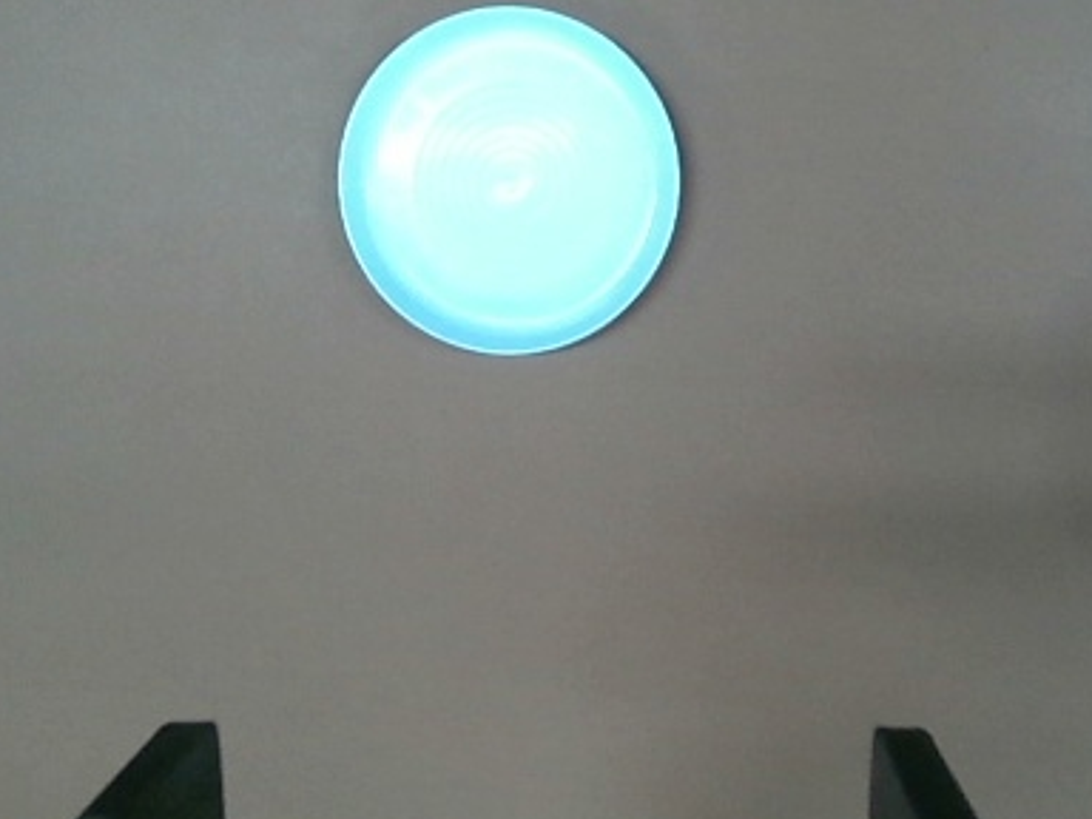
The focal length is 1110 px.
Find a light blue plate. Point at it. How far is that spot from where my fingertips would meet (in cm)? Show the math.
Where the fingertips would meet: at (545, 790), depth ~ 16.4 cm
Light blue plate: at (507, 154), depth ~ 60.1 cm
Ahead = object depth - fingertip depth = 60.1 - 16.4 = 43.7 cm
Right of the fingertips ~ -4.8 cm
Down from the fingertips ~ -18.1 cm
Total distance = sqrt(ahead**2 + right**2 + down**2) = sqrt(43.7**2 + (-4.8)**2 + (-18.1)**2) = 47.5 cm
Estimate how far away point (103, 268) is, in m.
0.632
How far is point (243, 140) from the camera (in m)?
0.617
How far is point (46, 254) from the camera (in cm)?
63.3
